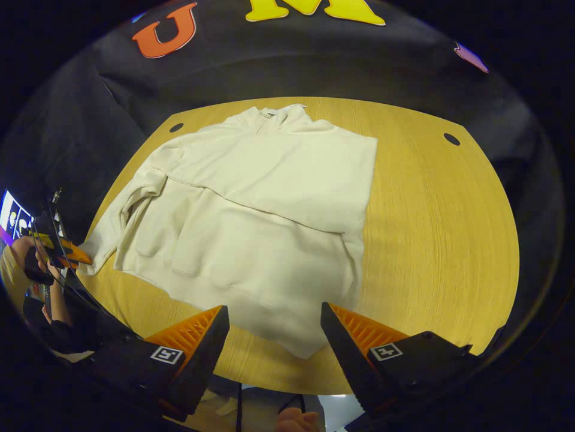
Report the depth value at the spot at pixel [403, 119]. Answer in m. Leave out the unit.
0.411
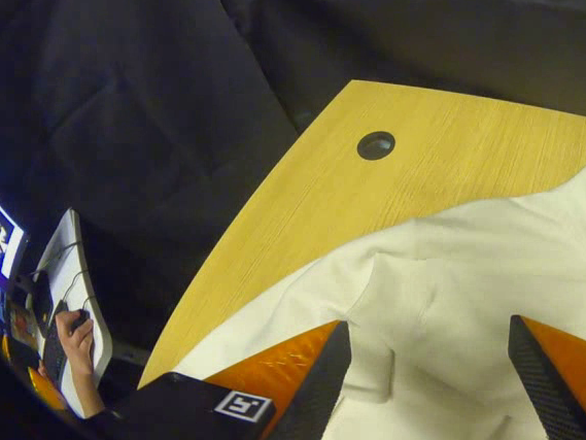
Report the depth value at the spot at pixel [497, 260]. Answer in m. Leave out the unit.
0.260
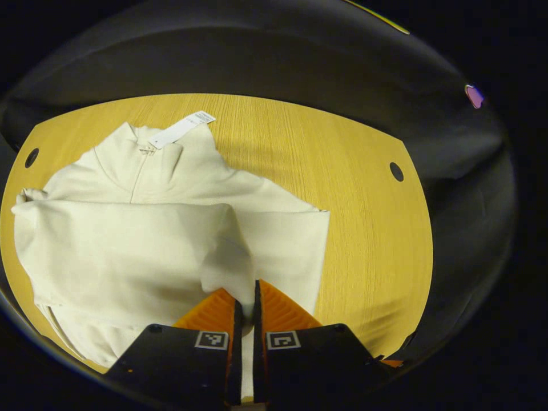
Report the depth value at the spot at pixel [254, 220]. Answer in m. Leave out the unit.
0.214
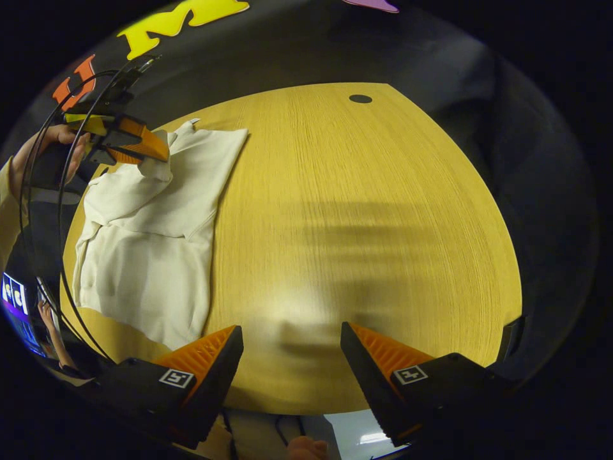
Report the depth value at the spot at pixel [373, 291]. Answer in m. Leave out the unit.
0.205
